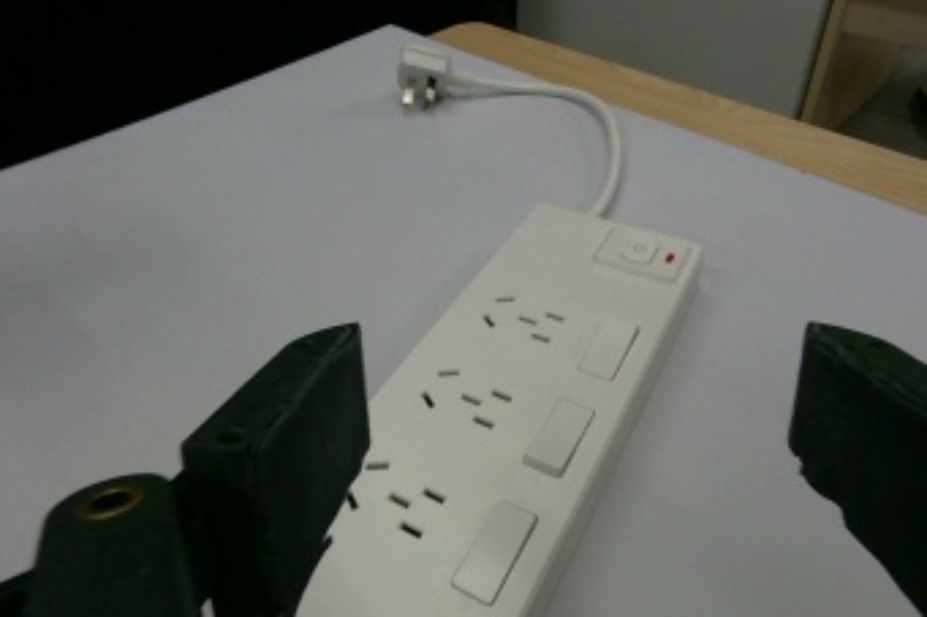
Length of the switch located at (498, 542) (longest side), in centimeters? Format: JSON
Answer: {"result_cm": 2.7}
Identify the one closer to the camera: the power strip located at (504, 409) or the switch located at (498, 542). Format: JSON
Answer: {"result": "switch"}
Quick check: width of the switch located at (498, 542), in centimeters? Format: JSON
Answer: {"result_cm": 1.4}
So how far is the power strip located at (504, 409) from the switch located at (498, 542), in centimeters? Format: JSON
Answer: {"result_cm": 4.8}
